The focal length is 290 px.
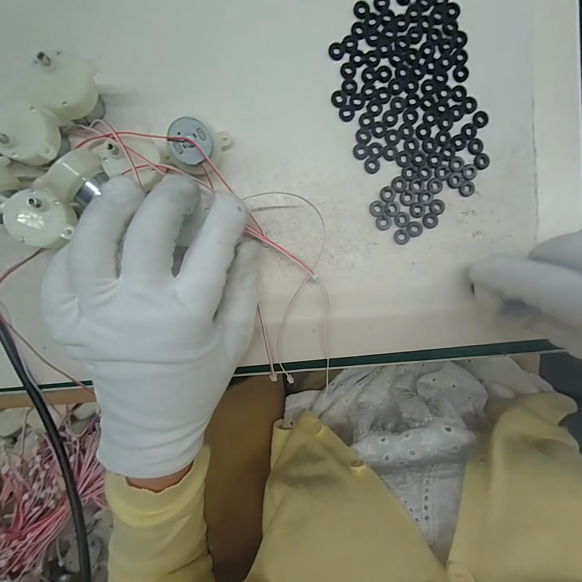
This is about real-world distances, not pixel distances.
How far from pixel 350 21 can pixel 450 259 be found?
0.17 metres

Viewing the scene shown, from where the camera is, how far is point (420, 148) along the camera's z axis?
196mm

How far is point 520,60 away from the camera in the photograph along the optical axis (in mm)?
197

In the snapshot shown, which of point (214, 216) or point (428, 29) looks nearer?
point (214, 216)

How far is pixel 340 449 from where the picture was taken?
245mm

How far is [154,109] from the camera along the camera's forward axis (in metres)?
0.19

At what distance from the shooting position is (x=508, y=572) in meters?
0.14

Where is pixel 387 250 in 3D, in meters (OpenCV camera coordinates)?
(0.066, -0.028, 0.199)

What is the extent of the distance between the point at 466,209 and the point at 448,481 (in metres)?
0.18

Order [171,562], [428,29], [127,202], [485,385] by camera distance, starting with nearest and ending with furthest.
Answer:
[127,202], [428,29], [171,562], [485,385]

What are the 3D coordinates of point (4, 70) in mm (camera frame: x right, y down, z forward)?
(-174, -134, 175)

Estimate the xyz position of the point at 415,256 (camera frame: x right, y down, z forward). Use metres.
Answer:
(0.086, -0.024, 0.199)

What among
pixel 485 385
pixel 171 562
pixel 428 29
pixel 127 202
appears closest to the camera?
pixel 127 202

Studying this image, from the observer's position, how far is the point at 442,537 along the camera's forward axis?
168mm

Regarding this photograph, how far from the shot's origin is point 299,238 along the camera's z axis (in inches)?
7.74

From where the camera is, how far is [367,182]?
0.645 ft

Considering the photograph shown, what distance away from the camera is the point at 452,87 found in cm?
19.5

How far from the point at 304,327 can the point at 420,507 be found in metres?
0.13

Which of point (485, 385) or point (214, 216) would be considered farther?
point (485, 385)

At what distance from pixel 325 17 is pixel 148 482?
317 mm

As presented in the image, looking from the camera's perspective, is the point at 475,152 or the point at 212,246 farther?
the point at 475,152

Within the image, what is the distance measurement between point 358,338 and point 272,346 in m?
0.06

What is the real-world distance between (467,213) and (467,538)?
0.643 feet
